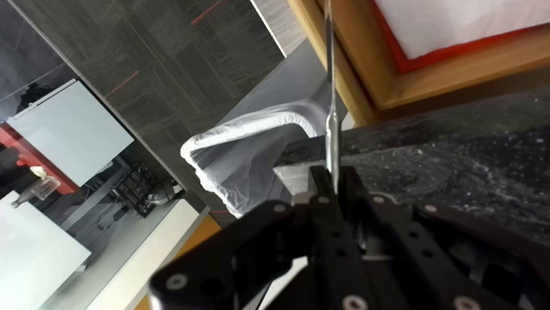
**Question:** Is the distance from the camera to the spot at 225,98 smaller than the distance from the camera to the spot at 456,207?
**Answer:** No.

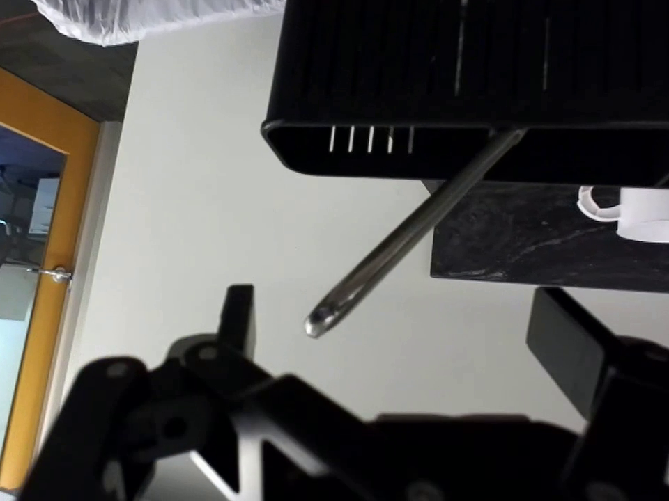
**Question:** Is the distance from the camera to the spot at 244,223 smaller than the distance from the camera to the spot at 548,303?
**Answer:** No.

